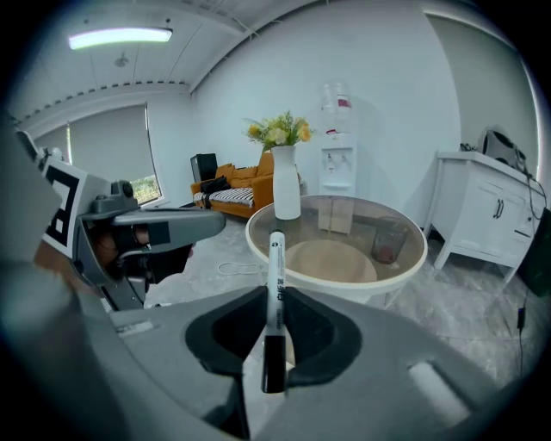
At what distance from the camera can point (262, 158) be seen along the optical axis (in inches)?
63.15

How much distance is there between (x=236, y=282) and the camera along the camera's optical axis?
75.9cm

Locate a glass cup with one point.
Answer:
[390, 241]

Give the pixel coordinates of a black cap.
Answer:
[274, 365]

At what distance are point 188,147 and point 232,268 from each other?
300.5 centimetres

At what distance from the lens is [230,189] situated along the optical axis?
168.8 cm

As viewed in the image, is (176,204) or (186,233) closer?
(186,233)

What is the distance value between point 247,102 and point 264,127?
1.876 metres

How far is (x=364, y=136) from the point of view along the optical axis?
94.5 centimetres

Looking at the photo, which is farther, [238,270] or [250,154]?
[250,154]

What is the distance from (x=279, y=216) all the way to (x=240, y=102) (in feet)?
7.074

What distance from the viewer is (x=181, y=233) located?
3.78 inches

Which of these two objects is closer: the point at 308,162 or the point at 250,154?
the point at 308,162

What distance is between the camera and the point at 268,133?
0.344m

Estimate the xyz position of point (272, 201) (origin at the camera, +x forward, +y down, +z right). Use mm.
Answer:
(1191, -174, -42)

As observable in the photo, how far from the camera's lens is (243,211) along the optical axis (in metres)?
1.290

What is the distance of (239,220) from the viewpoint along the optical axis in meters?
1.661

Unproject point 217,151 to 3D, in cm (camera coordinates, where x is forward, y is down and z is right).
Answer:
(225.5, -137.5, -117.7)

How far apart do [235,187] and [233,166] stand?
49.2cm
